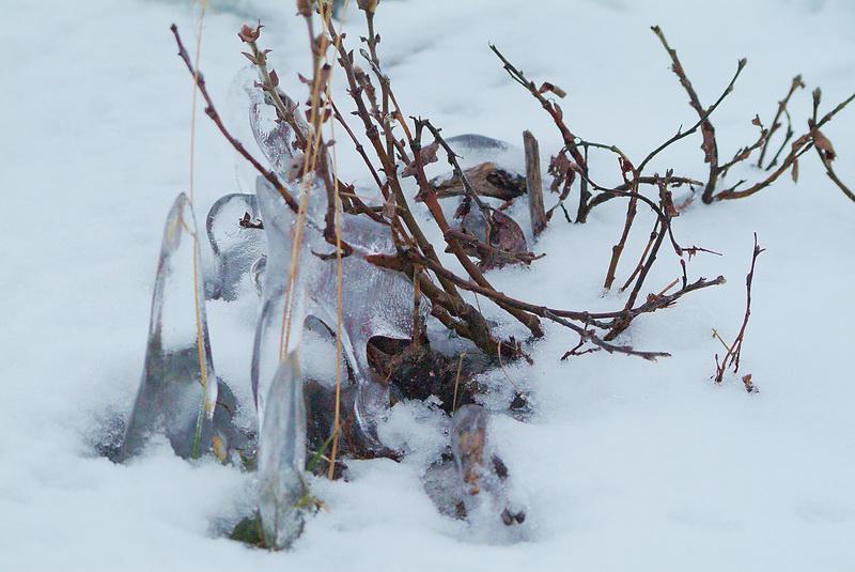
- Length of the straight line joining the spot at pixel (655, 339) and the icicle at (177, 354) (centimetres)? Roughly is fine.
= 23
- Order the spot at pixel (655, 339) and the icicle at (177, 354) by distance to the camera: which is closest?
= icicle at (177, 354)
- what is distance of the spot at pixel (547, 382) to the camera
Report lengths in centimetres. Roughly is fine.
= 57
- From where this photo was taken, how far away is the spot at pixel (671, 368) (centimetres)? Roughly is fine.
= 57
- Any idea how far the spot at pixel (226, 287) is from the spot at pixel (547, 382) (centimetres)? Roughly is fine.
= 17
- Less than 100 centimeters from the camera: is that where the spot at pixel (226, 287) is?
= Yep
